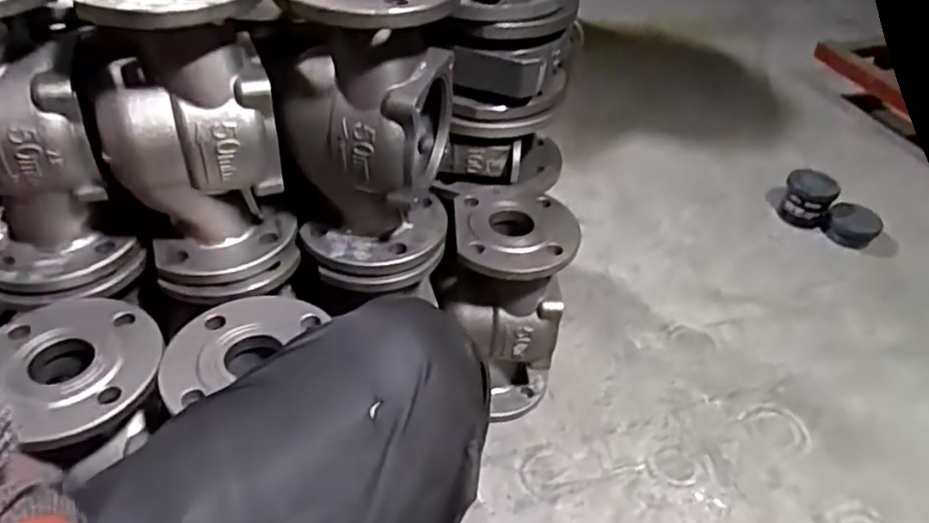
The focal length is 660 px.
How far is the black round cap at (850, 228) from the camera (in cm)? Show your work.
Opposite edges: (826, 225), (883, 225)
Physical span ~ 10.5 cm
Span in pixels = 883 - 826 = 57 px
Depth = focal length * physical span / span in pixels = 660 * 10.5 / 57 = 121.6 cm
